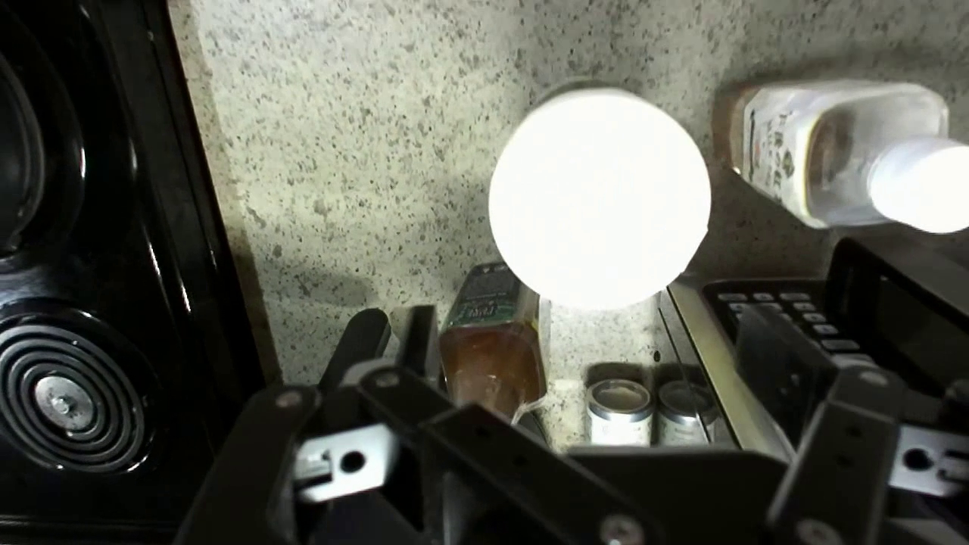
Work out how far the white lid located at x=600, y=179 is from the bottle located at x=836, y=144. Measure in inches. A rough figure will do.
4 inches
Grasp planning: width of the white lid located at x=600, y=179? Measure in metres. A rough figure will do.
0.09 metres
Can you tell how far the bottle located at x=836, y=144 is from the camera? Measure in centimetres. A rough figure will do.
23 centimetres
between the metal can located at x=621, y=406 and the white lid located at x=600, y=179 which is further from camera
the metal can
